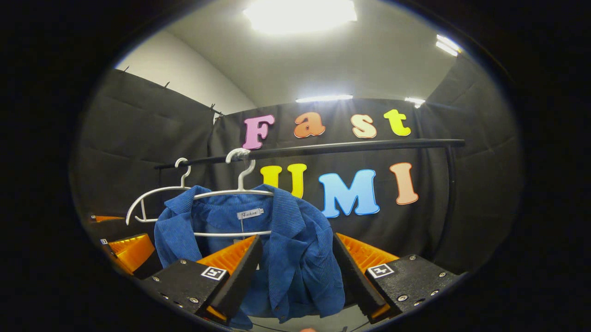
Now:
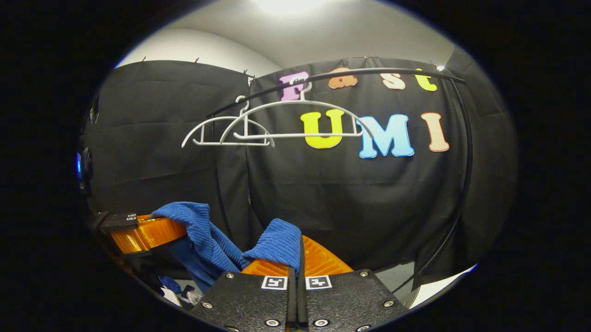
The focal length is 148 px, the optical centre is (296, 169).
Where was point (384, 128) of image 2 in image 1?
[348, 186]
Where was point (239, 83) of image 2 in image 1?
[204, 119]
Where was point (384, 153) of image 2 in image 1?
[347, 212]
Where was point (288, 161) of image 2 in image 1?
hidden
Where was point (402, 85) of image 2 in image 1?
[373, 133]
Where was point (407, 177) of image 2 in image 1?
[371, 234]
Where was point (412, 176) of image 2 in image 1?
[376, 232]
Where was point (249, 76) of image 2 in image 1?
[216, 112]
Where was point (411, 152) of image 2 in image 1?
[376, 209]
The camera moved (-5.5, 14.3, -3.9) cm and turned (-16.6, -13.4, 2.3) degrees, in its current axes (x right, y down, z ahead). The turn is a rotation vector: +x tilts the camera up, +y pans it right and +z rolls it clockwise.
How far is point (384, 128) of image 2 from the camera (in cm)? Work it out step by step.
Match in image 1: (348, 186)
Lens distortion: too large to triangulate
Depth ≈ 74.3 cm
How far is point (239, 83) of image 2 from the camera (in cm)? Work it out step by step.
Match in image 1: (204, 119)
Lens distortion: too large to triangulate
Depth ≈ 114.7 cm
